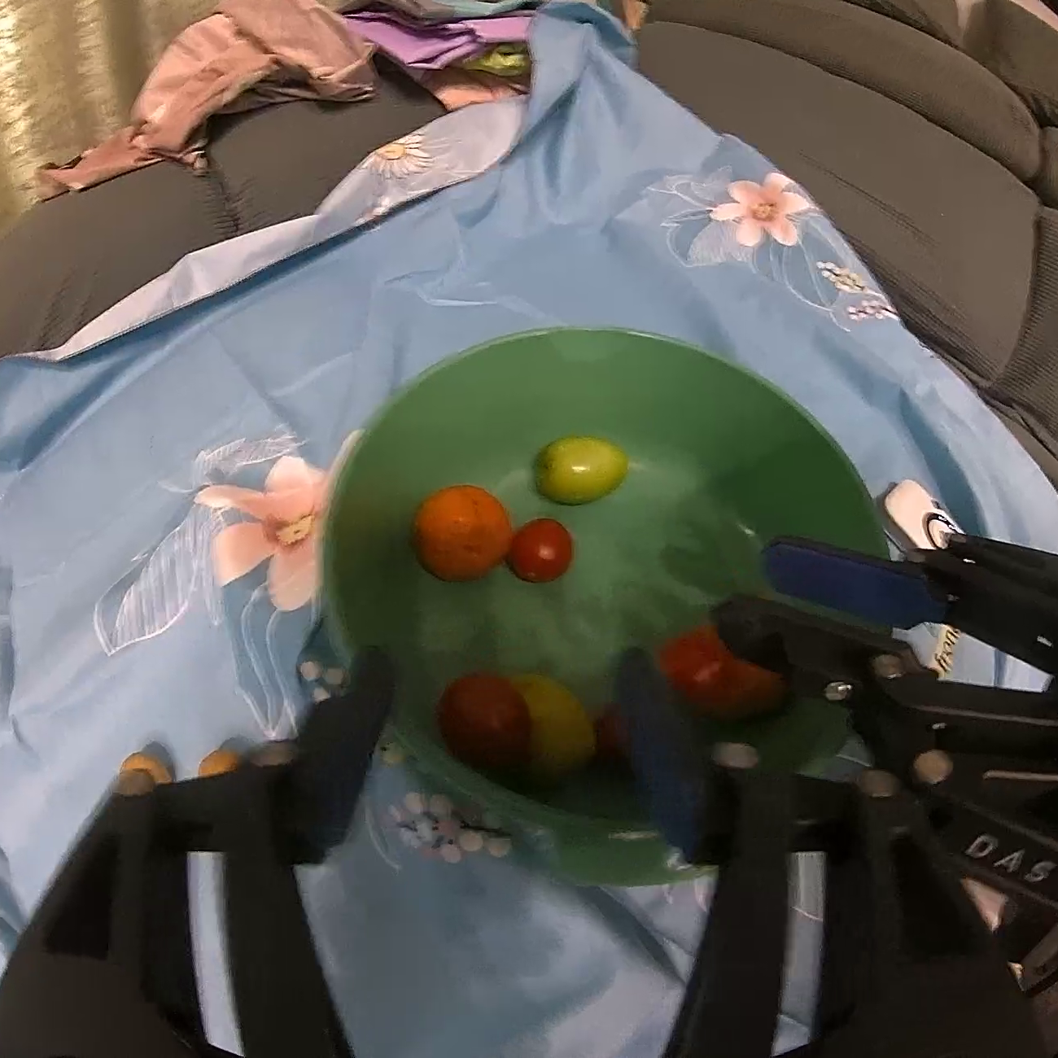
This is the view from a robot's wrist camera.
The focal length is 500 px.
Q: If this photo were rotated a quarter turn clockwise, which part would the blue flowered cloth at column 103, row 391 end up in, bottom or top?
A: top
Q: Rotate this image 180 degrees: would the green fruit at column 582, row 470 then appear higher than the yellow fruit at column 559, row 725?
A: no
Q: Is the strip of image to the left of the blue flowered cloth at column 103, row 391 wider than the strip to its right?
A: no
